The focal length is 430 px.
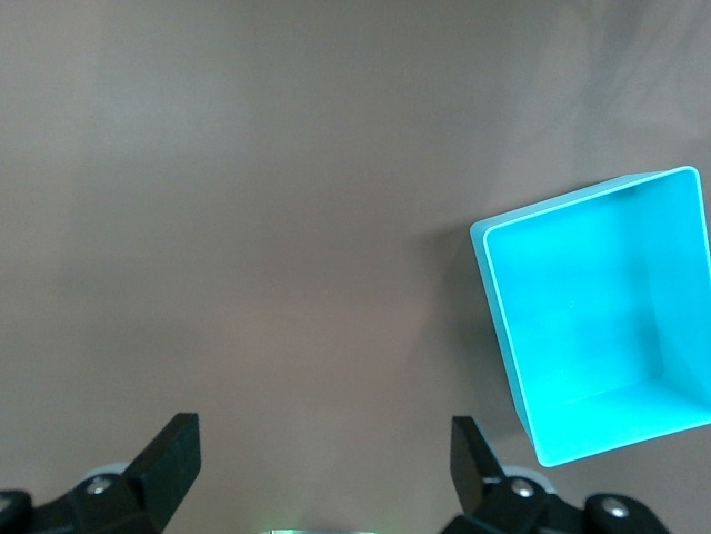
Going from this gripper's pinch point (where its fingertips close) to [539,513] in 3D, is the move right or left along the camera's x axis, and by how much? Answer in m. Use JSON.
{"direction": "right", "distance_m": 0.052}

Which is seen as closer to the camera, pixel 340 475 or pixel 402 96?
pixel 402 96

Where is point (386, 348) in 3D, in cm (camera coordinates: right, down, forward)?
(4.0, 11.3, 61.2)

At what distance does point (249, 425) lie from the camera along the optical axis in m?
0.637

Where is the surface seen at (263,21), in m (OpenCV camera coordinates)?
(-0.114, -0.299, 0.516)

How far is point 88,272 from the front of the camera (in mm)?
583

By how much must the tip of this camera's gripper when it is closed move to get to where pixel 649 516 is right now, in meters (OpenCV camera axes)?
(0.075, -0.005, -0.070)

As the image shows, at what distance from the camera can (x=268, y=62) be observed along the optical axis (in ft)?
1.727

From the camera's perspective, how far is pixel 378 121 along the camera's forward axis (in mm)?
543

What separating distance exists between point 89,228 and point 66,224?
0.103ft

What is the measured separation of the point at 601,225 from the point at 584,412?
26.2 cm

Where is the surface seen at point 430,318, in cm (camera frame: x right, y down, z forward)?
(10.1, 7.0, 60.2)

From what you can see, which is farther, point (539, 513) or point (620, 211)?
point (620, 211)

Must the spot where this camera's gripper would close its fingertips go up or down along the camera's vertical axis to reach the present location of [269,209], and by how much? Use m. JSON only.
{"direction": "up", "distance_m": 0.137}

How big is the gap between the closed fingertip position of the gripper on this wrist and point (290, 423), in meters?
0.511

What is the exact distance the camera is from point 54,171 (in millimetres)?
554

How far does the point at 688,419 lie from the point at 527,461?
0.223 m

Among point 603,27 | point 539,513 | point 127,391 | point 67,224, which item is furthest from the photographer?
point 127,391

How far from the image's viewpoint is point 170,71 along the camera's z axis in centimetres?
52.8

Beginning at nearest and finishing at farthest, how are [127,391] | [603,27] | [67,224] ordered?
[603,27] < [67,224] < [127,391]

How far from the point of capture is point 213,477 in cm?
65.7

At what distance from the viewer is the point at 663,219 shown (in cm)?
52.7

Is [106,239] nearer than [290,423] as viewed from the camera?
Yes

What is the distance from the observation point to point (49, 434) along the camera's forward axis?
25.12 inches

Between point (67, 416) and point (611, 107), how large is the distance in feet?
2.853

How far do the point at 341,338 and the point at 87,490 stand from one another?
509 mm

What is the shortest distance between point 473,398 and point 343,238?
11.96 inches
